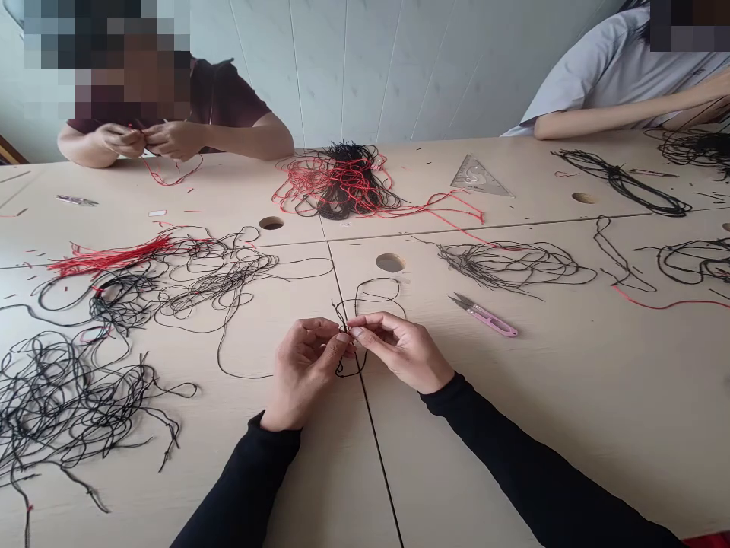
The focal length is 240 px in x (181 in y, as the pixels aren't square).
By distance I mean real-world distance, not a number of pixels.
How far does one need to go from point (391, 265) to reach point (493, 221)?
0.267 meters

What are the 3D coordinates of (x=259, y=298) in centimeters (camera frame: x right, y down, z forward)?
(-16.6, 5.1, 35.4)

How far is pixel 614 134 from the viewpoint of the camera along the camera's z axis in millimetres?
857

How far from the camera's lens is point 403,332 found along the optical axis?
278 millimetres

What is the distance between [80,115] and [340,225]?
0.641 m

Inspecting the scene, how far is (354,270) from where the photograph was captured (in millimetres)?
409

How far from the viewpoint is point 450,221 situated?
52.1 cm

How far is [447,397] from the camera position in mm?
243

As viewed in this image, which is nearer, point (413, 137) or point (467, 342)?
point (467, 342)

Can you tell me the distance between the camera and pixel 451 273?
0.427 metres

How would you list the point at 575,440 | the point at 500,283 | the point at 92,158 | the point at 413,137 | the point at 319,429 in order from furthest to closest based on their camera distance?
the point at 413,137 → the point at 92,158 → the point at 500,283 → the point at 575,440 → the point at 319,429

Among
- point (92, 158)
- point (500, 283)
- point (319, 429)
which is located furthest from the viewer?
point (92, 158)

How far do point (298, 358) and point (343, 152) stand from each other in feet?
2.362

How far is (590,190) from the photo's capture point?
0.641 metres

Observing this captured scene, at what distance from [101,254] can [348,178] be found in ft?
1.819

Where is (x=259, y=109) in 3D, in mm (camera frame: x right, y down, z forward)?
(-273, -561, 588)

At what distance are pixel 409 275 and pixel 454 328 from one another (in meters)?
0.125

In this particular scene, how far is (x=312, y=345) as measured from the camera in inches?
11.12

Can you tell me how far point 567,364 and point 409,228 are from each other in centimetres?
35.3

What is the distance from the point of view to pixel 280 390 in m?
0.226

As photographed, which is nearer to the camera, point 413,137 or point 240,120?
point 240,120

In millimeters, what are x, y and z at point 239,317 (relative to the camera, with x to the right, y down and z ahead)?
(-186, 85, 330)

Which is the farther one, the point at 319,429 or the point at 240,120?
the point at 240,120
